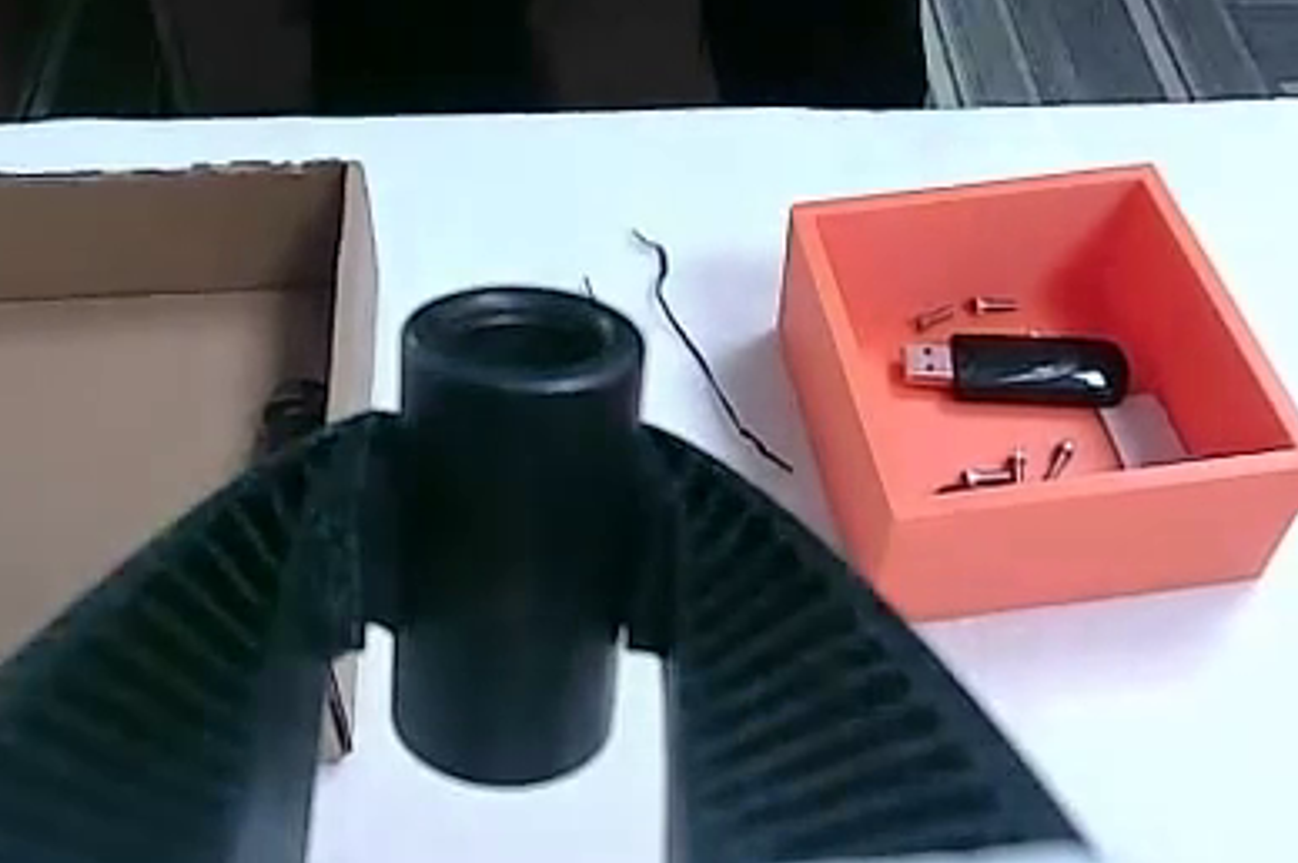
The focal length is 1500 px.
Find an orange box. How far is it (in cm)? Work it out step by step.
Position in the image: (1095, 255)
Opposite edges: (1025, 183), (1076, 598)
Size in the image = sqrt((1076 - 1025)^2 + (598 - 183)^2) = 418 px
True size ≈ 10.8 cm
Distance = focal length * true size / size in the image = 1500 * 10.8 / 418 = 38.8 cm
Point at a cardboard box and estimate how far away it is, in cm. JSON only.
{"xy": [8, 372], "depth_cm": 43.1}
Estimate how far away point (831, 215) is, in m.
0.40
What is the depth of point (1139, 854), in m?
0.33
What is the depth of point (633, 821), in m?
0.34
